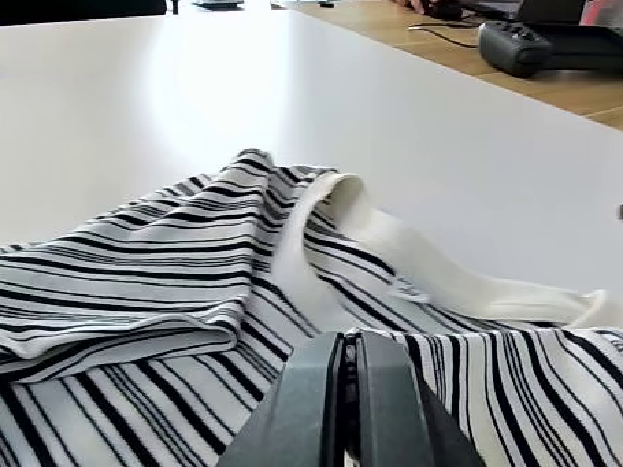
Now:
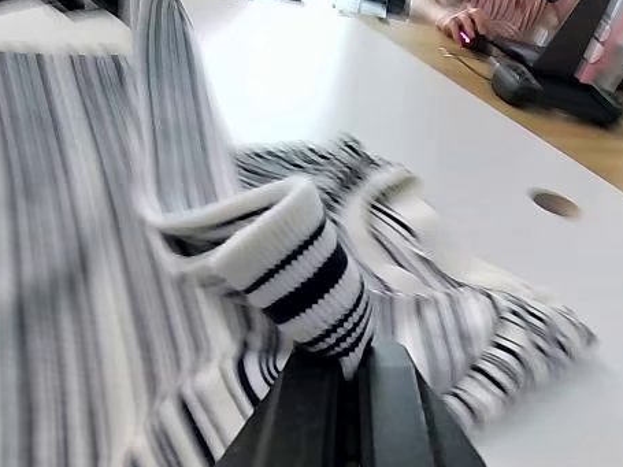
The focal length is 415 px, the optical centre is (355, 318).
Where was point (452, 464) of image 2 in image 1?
on the gripper
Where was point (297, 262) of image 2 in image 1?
moved
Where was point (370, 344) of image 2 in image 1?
on the gripper
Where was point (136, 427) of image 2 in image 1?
out of view
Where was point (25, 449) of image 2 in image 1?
out of view
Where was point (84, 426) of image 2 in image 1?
out of view
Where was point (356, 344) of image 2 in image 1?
on the gripper
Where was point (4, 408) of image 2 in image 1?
out of view
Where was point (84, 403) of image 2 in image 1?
out of view
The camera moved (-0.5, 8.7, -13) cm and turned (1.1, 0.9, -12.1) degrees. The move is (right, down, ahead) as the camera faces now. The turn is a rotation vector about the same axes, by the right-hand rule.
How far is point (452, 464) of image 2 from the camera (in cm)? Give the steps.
Match in image 1: it moves with the camera, so can't triangulate
Estimated depth: about 6.1 cm
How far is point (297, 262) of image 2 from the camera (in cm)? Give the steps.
Match in image 1: it moved, so can't triangulate
Estimated depth: about 6.8 cm
